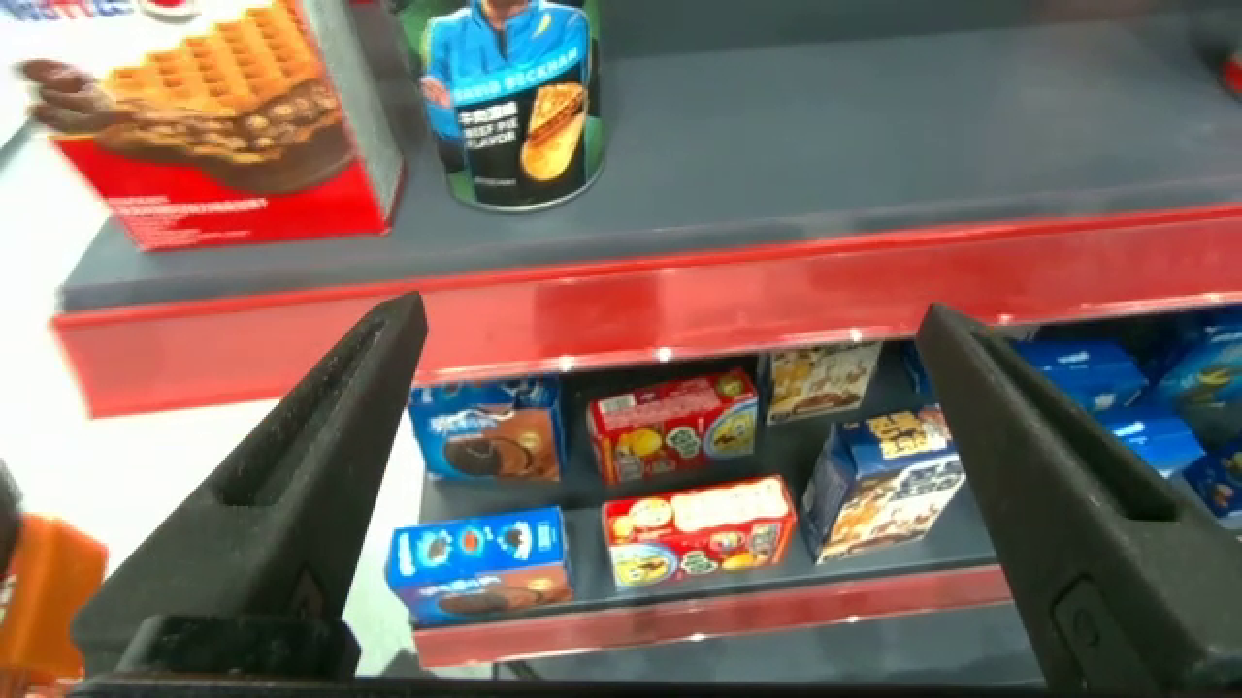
Query: I'm curious how wide the waffle box at (x=476, y=569) is. Give it in mm. Reply in plain English.
Result: Looks like 135 mm.
Query: For the dark can at (x=501, y=55) and the waffle box at (x=476, y=569), which is farther from the camera? Reply in plain English.
Result: The waffle box is more distant.
Query: Range to the red shelf lip at (x=835, y=289), in mm? Reply in plain English.
Result: It's 238 mm away.
